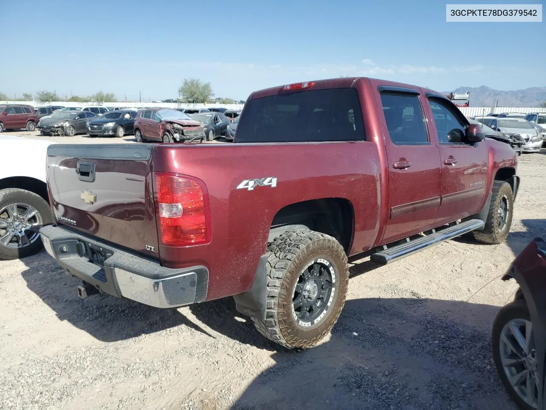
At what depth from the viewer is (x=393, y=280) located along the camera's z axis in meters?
4.50

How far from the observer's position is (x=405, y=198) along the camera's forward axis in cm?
371

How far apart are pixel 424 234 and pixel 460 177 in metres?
1.14

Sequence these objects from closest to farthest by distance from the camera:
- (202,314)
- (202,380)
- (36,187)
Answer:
(202,380)
(202,314)
(36,187)

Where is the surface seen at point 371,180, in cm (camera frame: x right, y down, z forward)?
(80, -20, 334)

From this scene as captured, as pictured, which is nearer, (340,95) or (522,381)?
(522,381)

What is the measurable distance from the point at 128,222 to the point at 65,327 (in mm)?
1485

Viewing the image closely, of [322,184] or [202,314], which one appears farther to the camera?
[202,314]

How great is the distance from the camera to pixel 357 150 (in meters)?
3.28

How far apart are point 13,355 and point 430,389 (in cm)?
301

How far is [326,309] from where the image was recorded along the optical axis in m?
3.18

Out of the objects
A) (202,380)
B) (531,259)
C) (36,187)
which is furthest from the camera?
(36,187)

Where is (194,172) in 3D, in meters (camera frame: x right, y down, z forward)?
(-0.45, -0.19, 2.35)

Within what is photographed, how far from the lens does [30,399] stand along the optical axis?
2584mm

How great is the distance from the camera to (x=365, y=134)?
11.5 ft

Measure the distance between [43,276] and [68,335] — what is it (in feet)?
4.77

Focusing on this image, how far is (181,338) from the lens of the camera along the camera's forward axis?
3.31m

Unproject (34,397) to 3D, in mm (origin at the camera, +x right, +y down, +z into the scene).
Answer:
(-1522, 1225, 2605)

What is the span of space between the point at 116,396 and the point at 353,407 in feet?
4.93

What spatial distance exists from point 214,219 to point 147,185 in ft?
1.44

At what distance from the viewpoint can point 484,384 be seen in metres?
2.74

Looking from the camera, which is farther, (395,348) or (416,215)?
(416,215)

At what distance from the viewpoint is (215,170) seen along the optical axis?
7.97 ft
